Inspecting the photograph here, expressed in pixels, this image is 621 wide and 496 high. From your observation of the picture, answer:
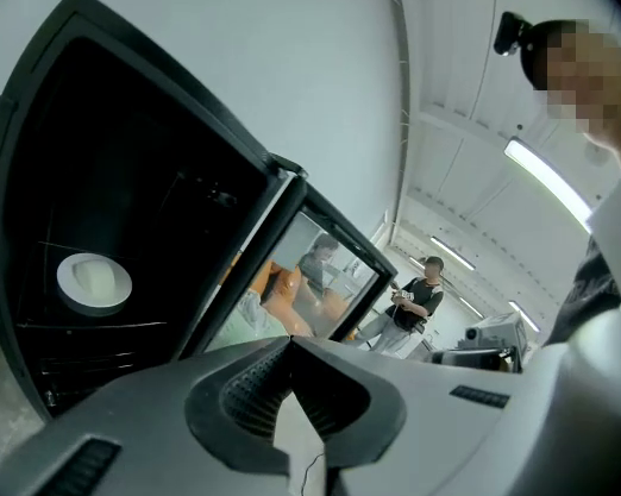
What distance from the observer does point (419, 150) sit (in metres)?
2.391

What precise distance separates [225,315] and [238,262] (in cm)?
10.5

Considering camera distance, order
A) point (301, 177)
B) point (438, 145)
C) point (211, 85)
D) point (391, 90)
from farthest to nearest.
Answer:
1. point (438, 145)
2. point (391, 90)
3. point (211, 85)
4. point (301, 177)

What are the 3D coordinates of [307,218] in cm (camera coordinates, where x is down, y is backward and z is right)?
(-5.6, -33.7, -0.5)

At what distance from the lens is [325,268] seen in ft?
1.343

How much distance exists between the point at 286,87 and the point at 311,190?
81.0 centimetres

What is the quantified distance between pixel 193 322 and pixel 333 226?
1.143 feet

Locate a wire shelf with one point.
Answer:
[119,325]

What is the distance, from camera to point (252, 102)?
631 millimetres

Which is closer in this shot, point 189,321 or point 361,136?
point 189,321

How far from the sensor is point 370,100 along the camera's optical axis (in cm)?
125.5

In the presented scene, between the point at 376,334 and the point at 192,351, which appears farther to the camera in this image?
the point at 376,334

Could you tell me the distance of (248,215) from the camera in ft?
0.967

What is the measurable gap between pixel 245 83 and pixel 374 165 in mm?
1751

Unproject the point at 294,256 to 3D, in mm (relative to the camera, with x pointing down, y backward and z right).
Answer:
(17, -360, -32)

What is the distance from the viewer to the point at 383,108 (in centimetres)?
147.3

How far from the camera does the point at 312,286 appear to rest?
41.6cm

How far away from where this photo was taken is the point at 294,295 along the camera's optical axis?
406 millimetres
